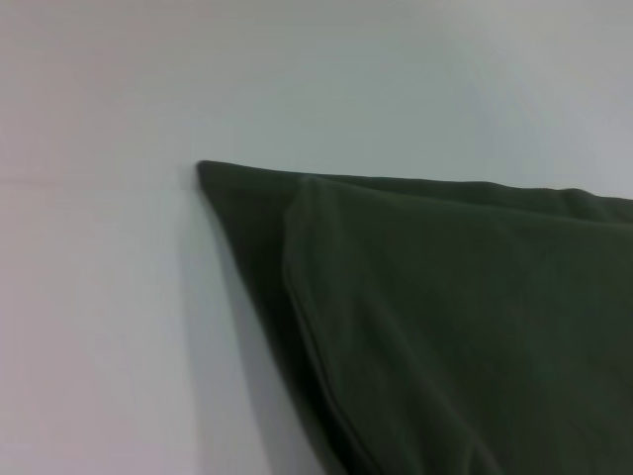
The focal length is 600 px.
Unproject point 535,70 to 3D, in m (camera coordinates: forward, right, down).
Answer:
(0.567, 0.210, -0.159)

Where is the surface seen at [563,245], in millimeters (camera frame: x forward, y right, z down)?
(373, 156, 3)

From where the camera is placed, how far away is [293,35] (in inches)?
18.58

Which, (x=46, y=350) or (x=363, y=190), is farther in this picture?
(x=363, y=190)

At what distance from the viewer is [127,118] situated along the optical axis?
0.34 metres

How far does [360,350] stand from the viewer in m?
0.27

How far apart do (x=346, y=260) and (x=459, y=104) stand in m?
0.23

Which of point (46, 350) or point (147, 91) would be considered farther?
point (147, 91)

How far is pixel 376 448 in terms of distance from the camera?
23.8 centimetres

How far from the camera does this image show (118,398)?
22.2 cm

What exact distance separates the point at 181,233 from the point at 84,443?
11.1 centimetres

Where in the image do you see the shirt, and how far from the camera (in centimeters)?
(425,317), 30.3 centimeters

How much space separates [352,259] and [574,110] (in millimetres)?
326

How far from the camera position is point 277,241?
0.991 feet

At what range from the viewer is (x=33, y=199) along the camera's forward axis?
0.909ft

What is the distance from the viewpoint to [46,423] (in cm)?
20.8

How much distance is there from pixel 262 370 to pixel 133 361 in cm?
5.1

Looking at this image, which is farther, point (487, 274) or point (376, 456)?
point (487, 274)
